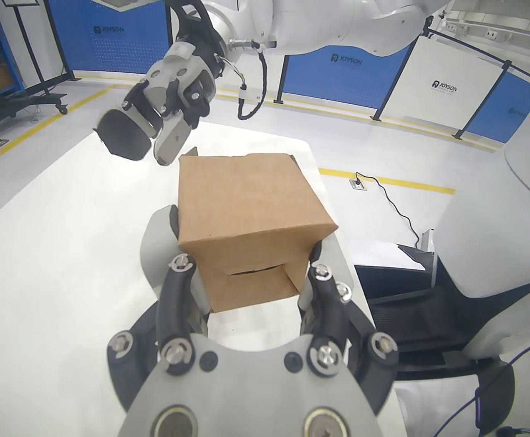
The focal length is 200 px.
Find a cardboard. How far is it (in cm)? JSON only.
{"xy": [253, 220], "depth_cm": 9.6}
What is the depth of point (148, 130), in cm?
22.0
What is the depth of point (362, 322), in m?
0.076
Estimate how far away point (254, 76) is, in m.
2.590
